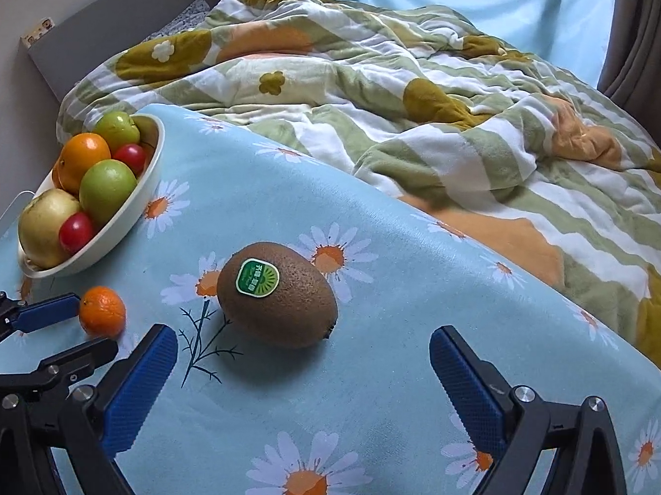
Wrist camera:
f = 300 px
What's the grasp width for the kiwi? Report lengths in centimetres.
around 6.3cm
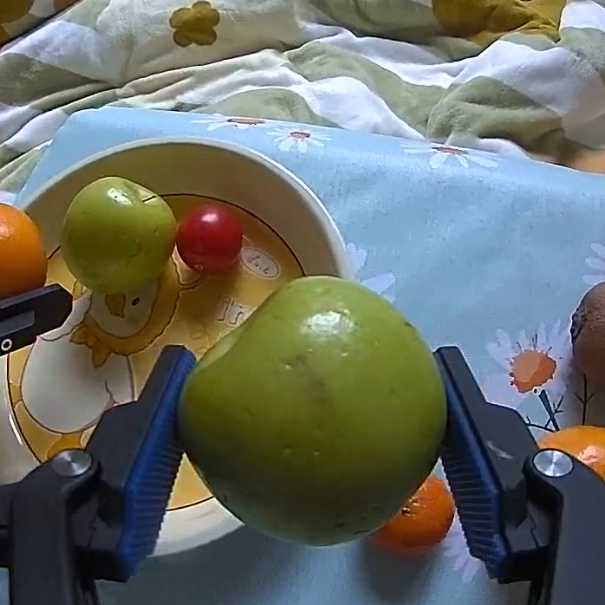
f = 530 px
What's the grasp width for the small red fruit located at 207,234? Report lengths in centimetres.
around 3.0cm
